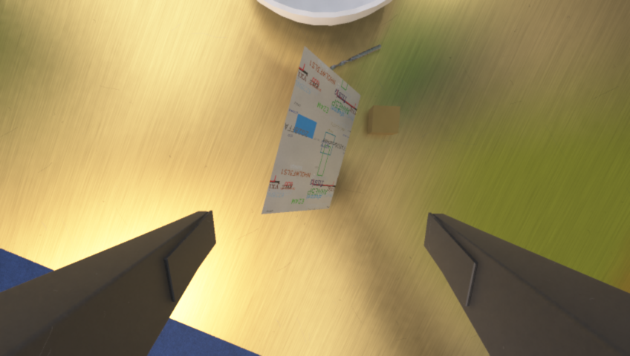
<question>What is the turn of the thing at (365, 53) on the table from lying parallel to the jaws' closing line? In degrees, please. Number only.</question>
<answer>24</answer>
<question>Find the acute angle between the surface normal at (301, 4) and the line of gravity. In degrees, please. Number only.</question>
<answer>37</answer>
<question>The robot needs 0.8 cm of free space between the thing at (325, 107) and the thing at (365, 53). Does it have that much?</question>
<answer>No</answer>
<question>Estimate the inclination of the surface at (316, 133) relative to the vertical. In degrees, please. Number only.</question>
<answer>30</answer>
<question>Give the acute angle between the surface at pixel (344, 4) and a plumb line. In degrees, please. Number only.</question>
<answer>54</answer>
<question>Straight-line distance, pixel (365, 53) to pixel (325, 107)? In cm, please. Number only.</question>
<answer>7.1</answer>
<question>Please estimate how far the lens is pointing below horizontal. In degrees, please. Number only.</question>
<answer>85</answer>
